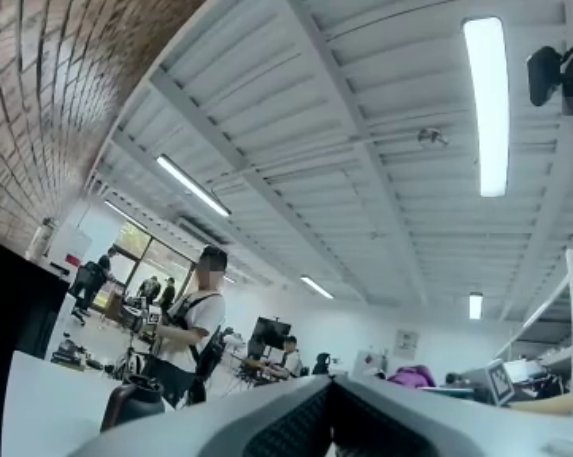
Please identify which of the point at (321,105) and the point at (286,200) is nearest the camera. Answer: the point at (321,105)
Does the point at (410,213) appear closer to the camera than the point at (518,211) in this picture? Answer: no
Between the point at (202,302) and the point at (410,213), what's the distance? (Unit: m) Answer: around 2.32m
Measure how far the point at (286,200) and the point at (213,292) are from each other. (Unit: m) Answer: around 2.08m
